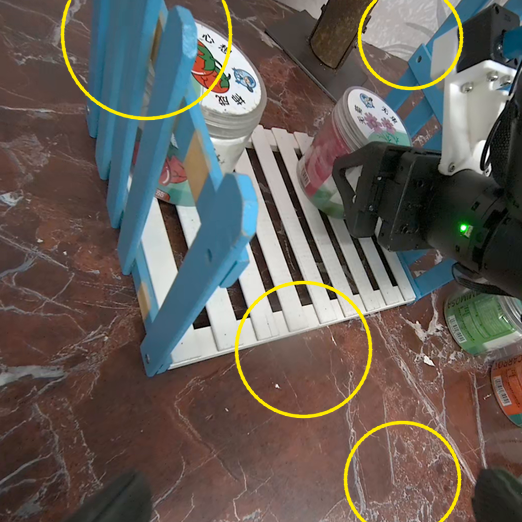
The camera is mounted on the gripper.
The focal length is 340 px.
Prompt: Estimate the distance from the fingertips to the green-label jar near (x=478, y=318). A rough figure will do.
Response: 359 millimetres.

